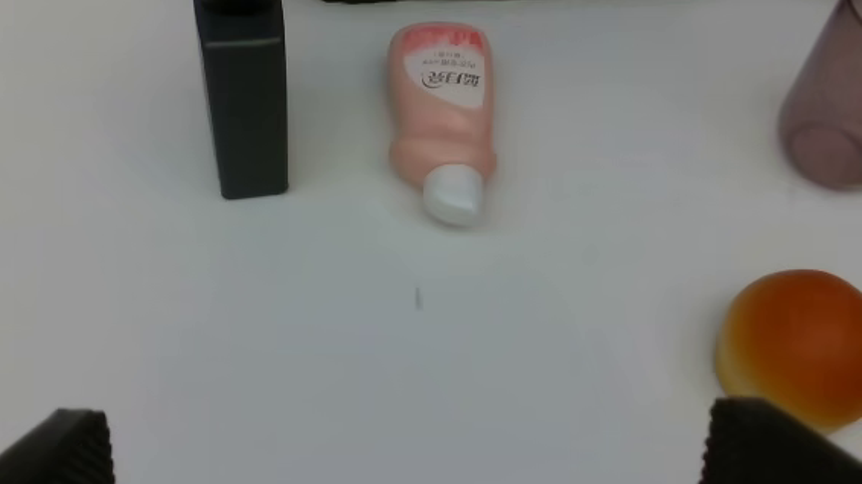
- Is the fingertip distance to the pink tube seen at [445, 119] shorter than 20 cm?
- No
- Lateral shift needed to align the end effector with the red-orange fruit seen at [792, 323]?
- Probably 15.9 cm right.
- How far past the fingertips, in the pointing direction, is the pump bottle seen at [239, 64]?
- Looks like 26.5 cm.
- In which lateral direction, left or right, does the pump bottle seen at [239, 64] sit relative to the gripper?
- My answer: left.
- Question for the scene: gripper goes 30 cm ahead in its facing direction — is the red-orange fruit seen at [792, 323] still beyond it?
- No
